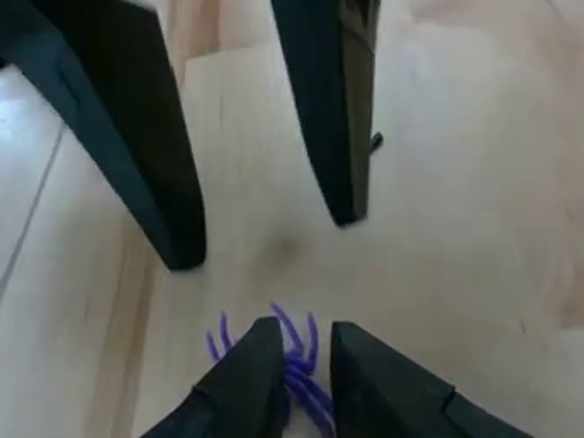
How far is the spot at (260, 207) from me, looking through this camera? About 150 mm.
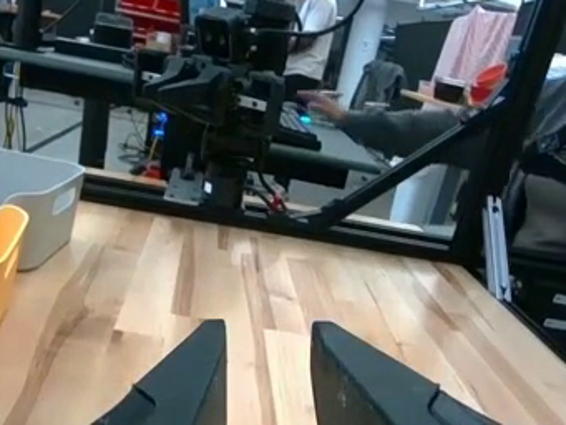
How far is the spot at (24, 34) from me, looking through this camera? About 1037 mm.
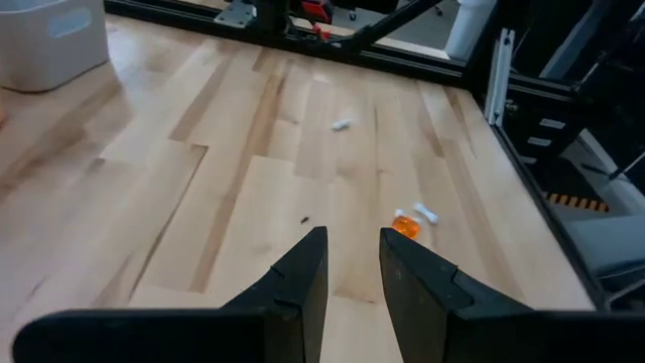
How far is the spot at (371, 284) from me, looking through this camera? About 250 mm.
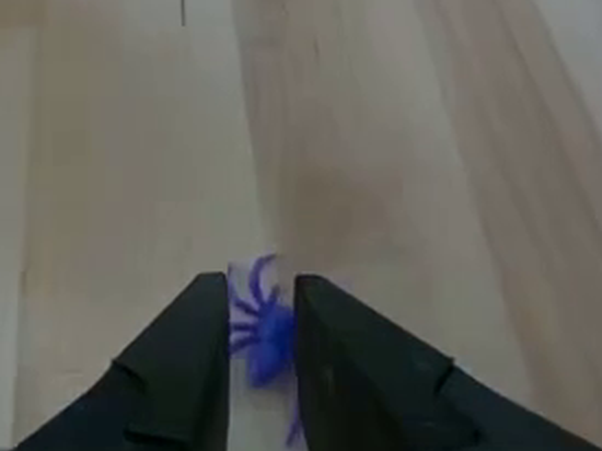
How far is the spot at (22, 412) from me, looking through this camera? About 116 mm.
